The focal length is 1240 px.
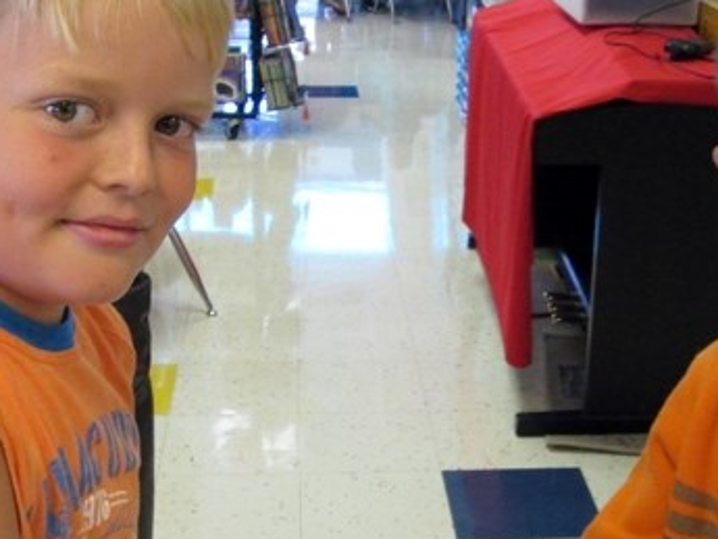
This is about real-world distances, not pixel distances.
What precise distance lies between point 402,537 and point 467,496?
0.24 meters

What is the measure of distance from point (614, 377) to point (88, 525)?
231 cm

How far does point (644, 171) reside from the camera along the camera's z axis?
9.49 feet

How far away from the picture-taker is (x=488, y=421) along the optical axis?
3145 mm

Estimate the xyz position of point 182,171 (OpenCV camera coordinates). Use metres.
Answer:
(-0.12, -0.07, 0.86)

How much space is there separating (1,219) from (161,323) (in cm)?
301

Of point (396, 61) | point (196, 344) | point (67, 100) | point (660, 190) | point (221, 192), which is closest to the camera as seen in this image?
point (67, 100)

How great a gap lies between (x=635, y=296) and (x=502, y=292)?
1.20ft

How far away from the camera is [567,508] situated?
2715 millimetres

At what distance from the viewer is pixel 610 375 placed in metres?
3.04

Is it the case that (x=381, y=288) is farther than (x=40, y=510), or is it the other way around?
(x=381, y=288)

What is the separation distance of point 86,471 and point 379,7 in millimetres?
9959

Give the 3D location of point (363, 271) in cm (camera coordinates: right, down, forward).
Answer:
(2, 1, 425)

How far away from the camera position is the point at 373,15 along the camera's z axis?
10.2 m

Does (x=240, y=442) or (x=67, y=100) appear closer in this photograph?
(x=67, y=100)

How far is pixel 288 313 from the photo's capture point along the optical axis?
3891mm

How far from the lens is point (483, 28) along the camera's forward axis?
14.0 ft

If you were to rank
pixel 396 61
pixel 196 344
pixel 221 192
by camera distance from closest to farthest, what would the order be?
pixel 196 344 < pixel 221 192 < pixel 396 61

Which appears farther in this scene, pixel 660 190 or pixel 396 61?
pixel 396 61

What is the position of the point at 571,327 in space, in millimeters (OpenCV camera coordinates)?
(646, 178, 3753)

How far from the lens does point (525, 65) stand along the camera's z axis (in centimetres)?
342

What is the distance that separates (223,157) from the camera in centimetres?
578

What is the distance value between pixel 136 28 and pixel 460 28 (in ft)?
26.4
